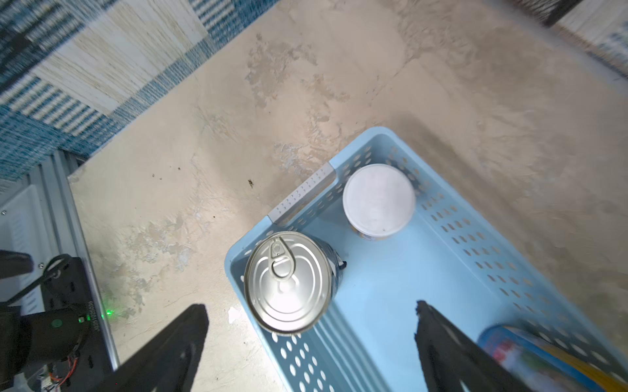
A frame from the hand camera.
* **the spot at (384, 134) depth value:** 8.7 in.
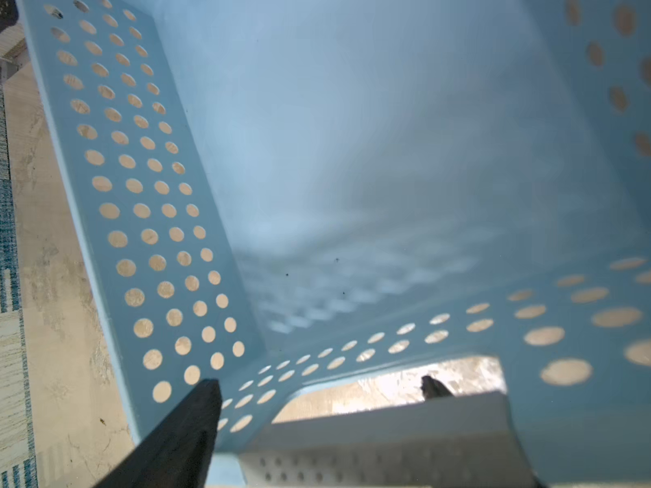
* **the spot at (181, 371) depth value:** 5.3 in.
